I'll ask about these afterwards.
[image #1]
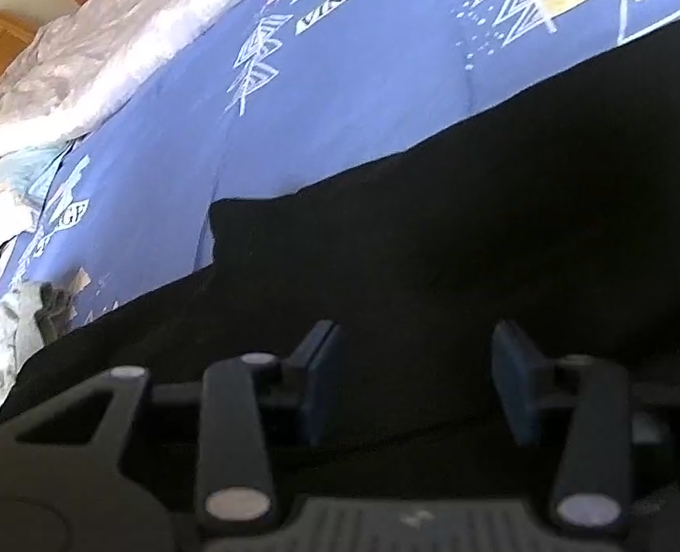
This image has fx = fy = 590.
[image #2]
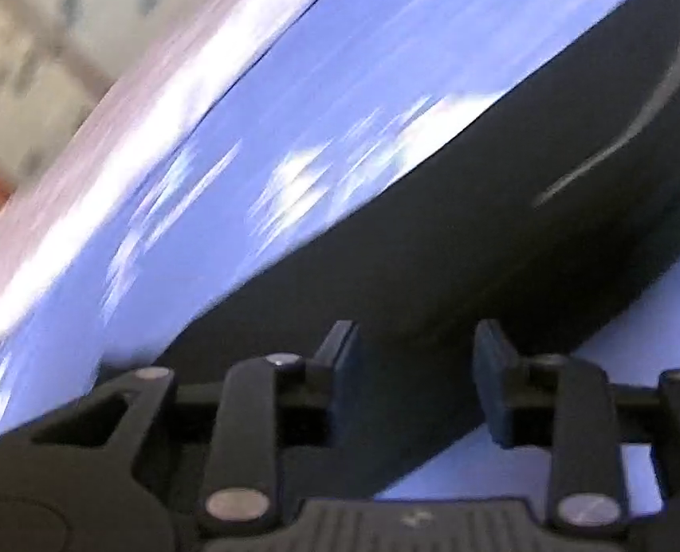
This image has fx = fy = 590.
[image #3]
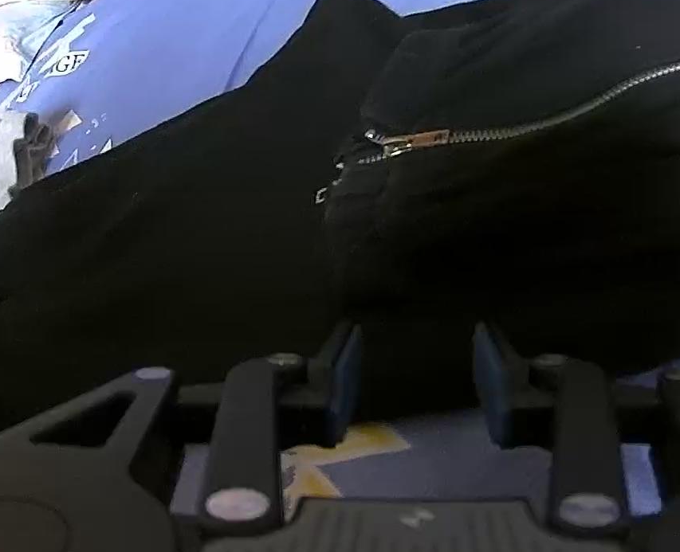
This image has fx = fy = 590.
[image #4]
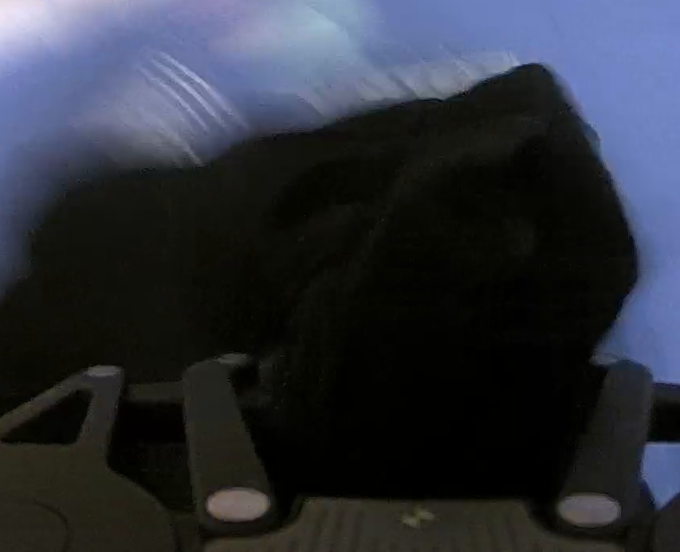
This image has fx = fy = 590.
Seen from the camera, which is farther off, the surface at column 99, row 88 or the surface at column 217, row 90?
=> The farther one is the surface at column 99, row 88.
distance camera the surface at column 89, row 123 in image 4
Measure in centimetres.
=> 43.8 cm.
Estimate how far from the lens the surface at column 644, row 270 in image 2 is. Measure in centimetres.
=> Depth: 19.1 cm.
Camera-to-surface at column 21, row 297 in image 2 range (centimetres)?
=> Looks like 117.0 cm.
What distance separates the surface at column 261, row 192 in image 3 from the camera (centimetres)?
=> Estimated at 29.0 cm.
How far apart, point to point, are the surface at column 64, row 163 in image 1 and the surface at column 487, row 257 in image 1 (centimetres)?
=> Looks like 120.5 cm.
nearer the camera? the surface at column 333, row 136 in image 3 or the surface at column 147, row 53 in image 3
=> The surface at column 333, row 136 in image 3 is nearer the lens.
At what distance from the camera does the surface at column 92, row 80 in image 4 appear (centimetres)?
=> Looks like 50.5 cm.
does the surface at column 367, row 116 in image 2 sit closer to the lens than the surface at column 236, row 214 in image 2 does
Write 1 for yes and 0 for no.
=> 1
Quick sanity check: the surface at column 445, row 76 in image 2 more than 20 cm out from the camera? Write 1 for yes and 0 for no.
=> 1
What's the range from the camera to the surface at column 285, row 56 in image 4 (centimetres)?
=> The depth is 42.3 cm.
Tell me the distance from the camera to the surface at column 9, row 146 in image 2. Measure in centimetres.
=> Roughly 243.9 cm.
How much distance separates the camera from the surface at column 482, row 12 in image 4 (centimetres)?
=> 39.4 cm.
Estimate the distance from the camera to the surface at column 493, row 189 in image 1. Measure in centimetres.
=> About 24.8 cm.
